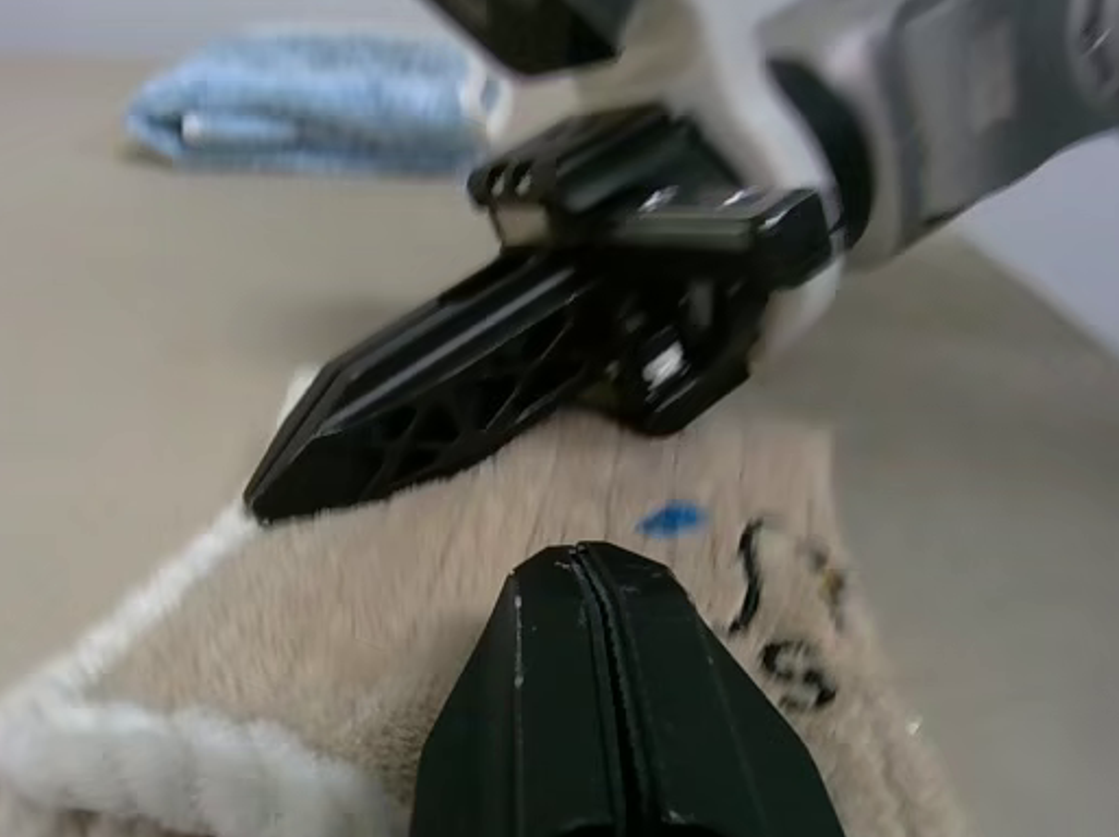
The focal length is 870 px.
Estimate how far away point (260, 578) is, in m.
0.130
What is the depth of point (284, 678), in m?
0.110
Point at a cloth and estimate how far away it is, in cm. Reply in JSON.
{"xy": [212, 759], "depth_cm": 9.3}
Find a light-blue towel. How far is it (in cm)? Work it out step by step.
Location: (280, 101)
Endpoints: (131, 102), (504, 102)
Size in the image = 504 - 131 = 373 px
Physical size ≈ 17.2 cm
Depth = focal length * physical size / size in the image = 870 * 17.2 / 373 = 40.1 cm
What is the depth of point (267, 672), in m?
0.111
